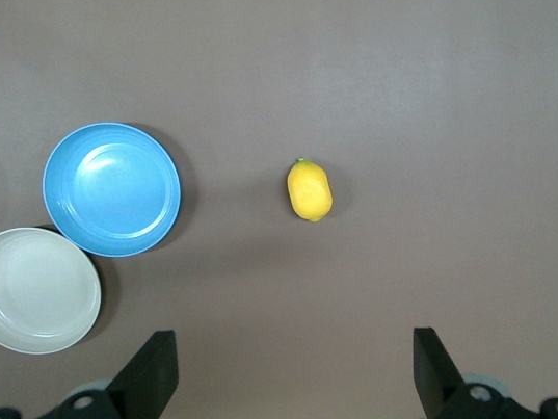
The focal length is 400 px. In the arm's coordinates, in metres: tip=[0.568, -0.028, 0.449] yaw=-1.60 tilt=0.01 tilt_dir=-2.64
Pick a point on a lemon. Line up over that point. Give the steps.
Lemon: at (310, 191)
Going straight down, the gripper lands at: (310, 195)
Offset right in the image: about 0.000 m
Offset up in the image: about 0.005 m
Image right, in the arm's axes = (cos(yaw), sin(yaw)) = (cos(-1.60), sin(-1.60)) = (-0.029, -1.000)
Image up, in the arm's axes = (-sin(yaw), cos(yaw)) = (1.000, -0.029)
Move = offset right * image right + offset up * image up = 0.000 * (-0.029, -1.000) + 0.005 * (1.000, -0.029) = (0.005, 0.000) m
Goal = tip + move = (0.568, -0.028) + (0.005, 0.000) = (0.573, -0.028) m
Distance to move = sqrt(0.005^2 + 0.000^2) = 0.005 m
Lined up to begin with (within 0.02 m)? 0.005 < 0.02, so yes
